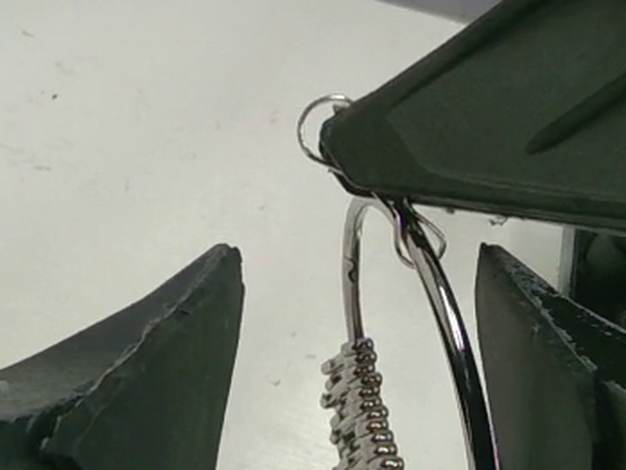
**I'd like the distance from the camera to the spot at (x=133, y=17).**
65.2 cm

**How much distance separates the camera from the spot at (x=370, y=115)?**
12.2 cm

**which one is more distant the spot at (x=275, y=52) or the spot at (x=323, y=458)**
The spot at (x=275, y=52)

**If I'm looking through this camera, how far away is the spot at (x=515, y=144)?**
12.0 cm

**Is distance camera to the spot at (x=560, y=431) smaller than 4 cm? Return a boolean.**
False

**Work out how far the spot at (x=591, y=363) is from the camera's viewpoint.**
8.4 cm

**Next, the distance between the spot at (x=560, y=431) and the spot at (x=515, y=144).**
5.2 cm

